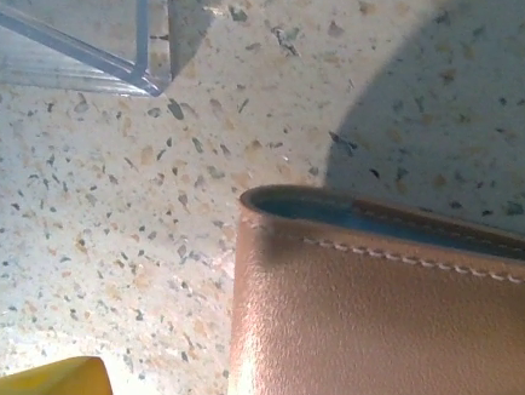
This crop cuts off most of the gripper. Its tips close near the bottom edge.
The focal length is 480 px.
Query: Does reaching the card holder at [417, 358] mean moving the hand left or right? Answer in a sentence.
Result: Relative to the gripper, the card holder at [417, 358] is on the right.
